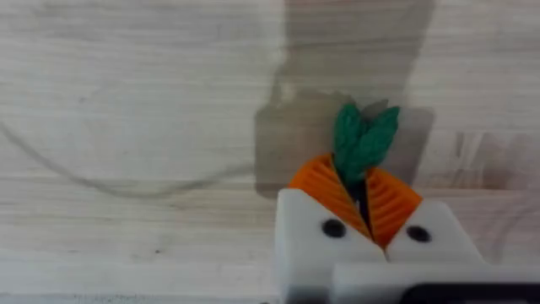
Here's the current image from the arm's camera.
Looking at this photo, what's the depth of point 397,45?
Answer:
approx. 0.158 metres
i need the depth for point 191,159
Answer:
approx. 0.196 metres
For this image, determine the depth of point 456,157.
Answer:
approx. 0.198 metres
